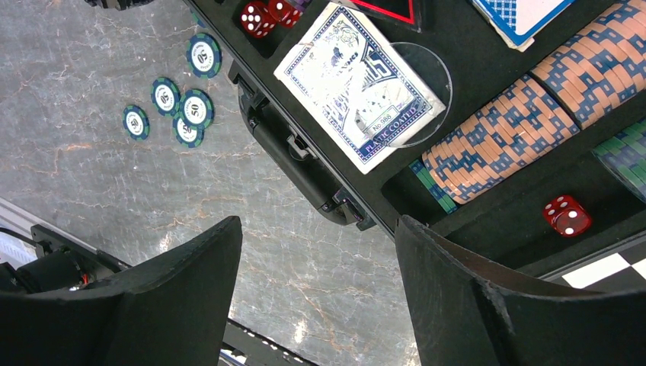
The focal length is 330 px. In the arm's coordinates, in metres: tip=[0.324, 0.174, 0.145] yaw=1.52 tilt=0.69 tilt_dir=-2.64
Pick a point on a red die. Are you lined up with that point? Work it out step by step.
Red die: pixel (566, 215)
Going straight down, the gripper lands at: (367, 175)
Error right in the image: about 0.116 m
Error up in the image: about -0.012 m
Image right, in the arm's axes = (cos(yaw), sin(yaw)) = (cos(1.52), sin(1.52)) = (0.051, 0.999)
Image up, in the arm's axes = (-sin(yaw), cos(yaw)) = (-0.999, 0.051)
Move = error right * image right + error up * image up = 0.116 * (0.051, 0.999) + (-0.012) * (-0.999, 0.051) = (0.018, 0.115) m
Target = tip + move = (0.324, 0.174) + (0.018, 0.115) = (0.342, 0.289) m
Length of the move = sqrt(0.018^2 + 0.115^2) = 0.116 m
Lined up (within 0.02 m)? 0.116 >= 0.02, so no
